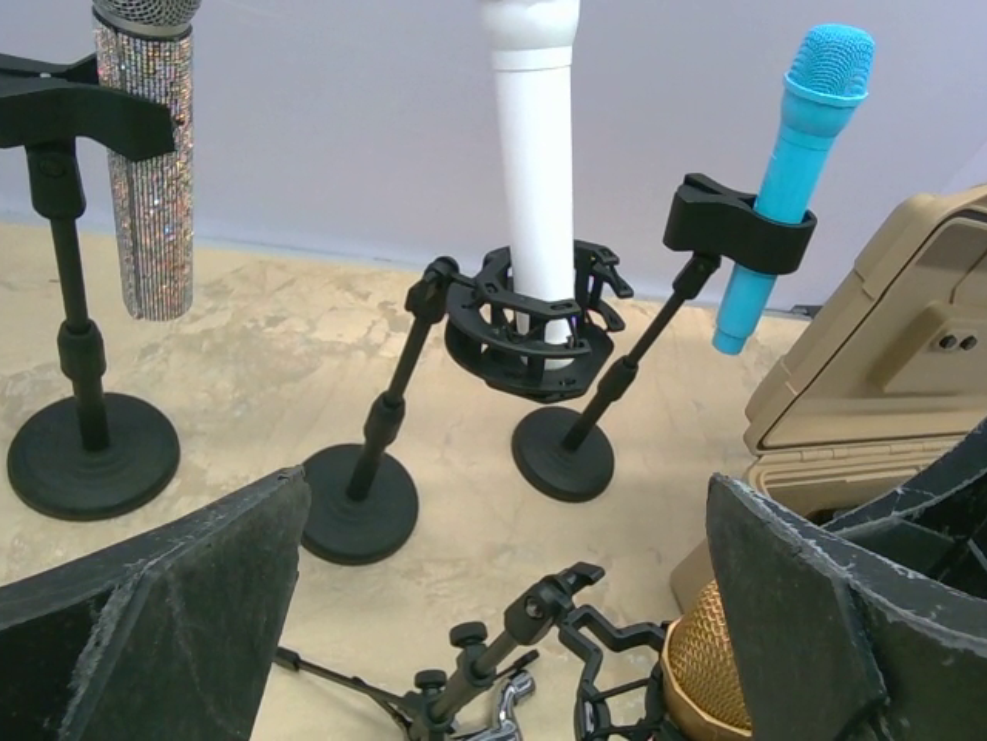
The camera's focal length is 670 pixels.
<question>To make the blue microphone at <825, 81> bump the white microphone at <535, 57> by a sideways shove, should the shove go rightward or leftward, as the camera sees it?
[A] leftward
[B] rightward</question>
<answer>[A]</answer>
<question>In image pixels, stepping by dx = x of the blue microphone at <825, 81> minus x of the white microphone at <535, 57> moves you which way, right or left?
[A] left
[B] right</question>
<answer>[B]</answer>
